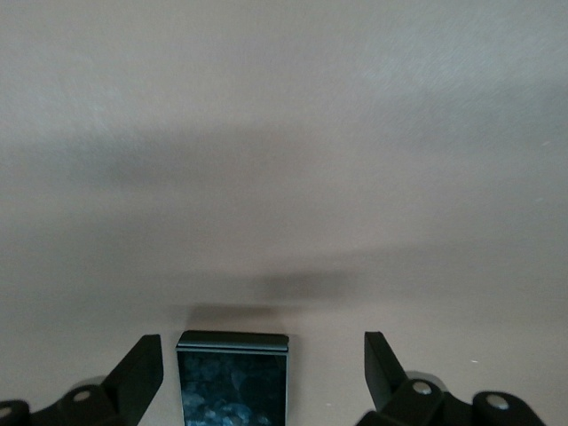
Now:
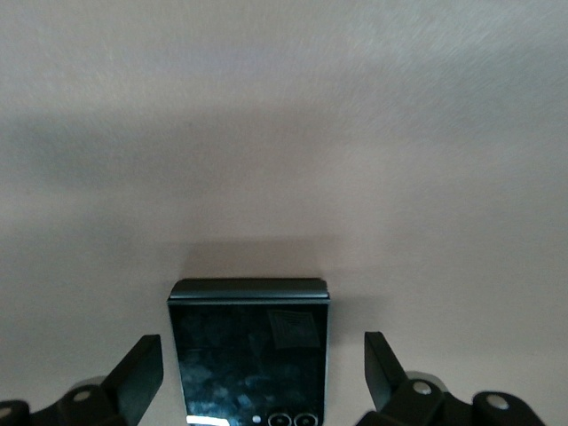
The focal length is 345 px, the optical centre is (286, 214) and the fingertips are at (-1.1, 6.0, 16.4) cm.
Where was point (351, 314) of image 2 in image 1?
[307, 361]
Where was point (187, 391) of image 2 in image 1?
[186, 412]
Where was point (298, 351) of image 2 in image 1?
[265, 388]
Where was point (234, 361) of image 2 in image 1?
[220, 392]
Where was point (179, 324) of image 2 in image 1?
[183, 364]
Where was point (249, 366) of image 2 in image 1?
[231, 396]
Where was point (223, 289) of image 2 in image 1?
[215, 340]
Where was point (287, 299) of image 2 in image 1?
[259, 350]
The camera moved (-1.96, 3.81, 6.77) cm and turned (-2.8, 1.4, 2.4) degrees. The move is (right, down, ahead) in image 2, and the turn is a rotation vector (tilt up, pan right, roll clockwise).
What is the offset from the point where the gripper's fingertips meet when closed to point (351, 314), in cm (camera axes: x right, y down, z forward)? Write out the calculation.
In image 1: (307, 361)
Lens distortion: small
Without the rotation = (307, 361) rotated by (2.8, -1.4, -2.4) degrees = (304, 340)
Shift in x = 304 - 351 = -47 px
Pixels from centre = 304 - 286 = 18 px
Depth = (focal length * move right - pixels from centre * move ahead) / shift = (345 * (-1.96) - 18 * 6.77) / (-47) = (-676.2 - 121.86) / (-47) = -798.06 / (-47) = 17.0 cm
Right of the camera = (x - centre x) * depth / focal length = (351 - 286) * 17.0 / 345 = 3.2 cm
Down from the camera = (y - centre y) * depth / focal length = (314 - 214) * 17.0 / 345 = 4.9 cm
From the fingertips = (right, down, depth) - fingertips = (3.2, 4.9, 17.0) - (-1.1, 6.0, 16.4) = (4.3, -1.1, 0.6) cm
Would the fingertips close on that exact spot? maybe
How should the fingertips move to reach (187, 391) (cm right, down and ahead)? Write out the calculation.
In image 1: (186, 412)
Lens distortion: small
Without the rotation = (186, 412) rotated by (2.8, -1.4, -2.4) degrees = (187, 396)
Shift in y = 396 - 391 = 5 px, too small to triangulate
Estimated depth ~ 16.2 cm
Right of the camera = (x - centre x) * depth / focal length = (187 - 286) * 16.2 / 345 = -4.6 cm
Down from the camera = (y - centre y) * depth / focal length = (391 - 214) * 16.2 / 345 = 8.3 cm
From the fingertips = (right, down, depth) - fingertips = (-4.6, 8.3, 16.2) - (-1.1, 6.0, 16.4) = (-3.5, 2.3, -0.2) cm
Would the fingertips close on that exact spot? no
